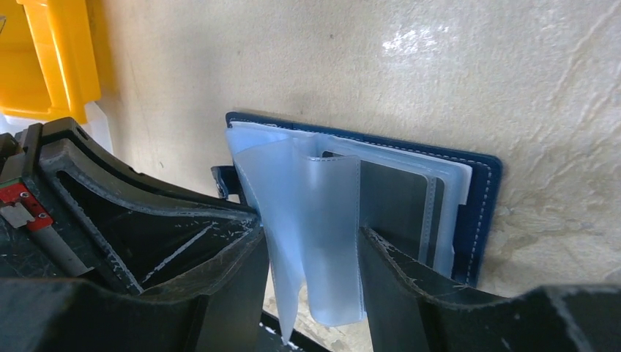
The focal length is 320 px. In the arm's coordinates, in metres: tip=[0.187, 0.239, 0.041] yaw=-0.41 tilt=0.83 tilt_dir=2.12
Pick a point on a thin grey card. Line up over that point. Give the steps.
Thin grey card: pixel (392, 202)
Where the gripper would land: (317, 233)
Offset right in the picture ≈ 0.027 m
Offset up in the picture ≈ 0.020 m
Picture right, in the arm's axes = (cos(yaw), sin(yaw)) = (cos(-0.41), sin(-0.41)) = (0.917, -0.399)
Picture up, in the arm's axes = (-sin(yaw), cos(yaw)) = (0.399, 0.917)
Move = offset right × picture right + offset up × picture up = 0.027 × (0.917, -0.399) + 0.020 × (0.399, 0.917) = (0.033, 0.008) m
New position = tip + move = (0.187, 0.239) + (0.033, 0.008) = (0.220, 0.247) m
Length of the move = √(0.033² + 0.008²) = 0.034 m
Lined up to begin with (within 0.02 m)? 0.034 ≥ 0.02, so no
